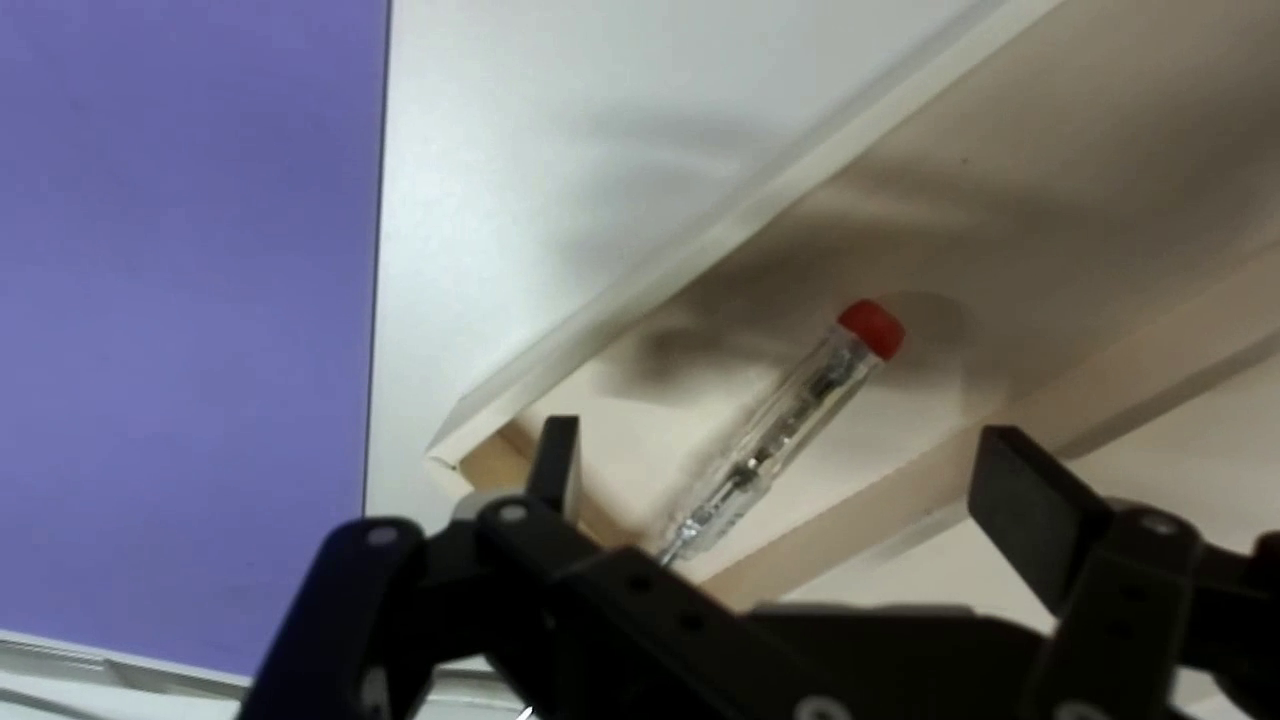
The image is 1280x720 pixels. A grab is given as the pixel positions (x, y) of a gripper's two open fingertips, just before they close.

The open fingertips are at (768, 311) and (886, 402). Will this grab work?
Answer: No

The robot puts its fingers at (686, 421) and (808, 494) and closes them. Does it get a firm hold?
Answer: Yes

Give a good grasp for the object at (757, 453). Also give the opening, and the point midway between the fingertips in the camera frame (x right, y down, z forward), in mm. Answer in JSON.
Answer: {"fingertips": [[714, 402], [811, 482]], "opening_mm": 36, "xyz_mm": [32, 21, 194]}

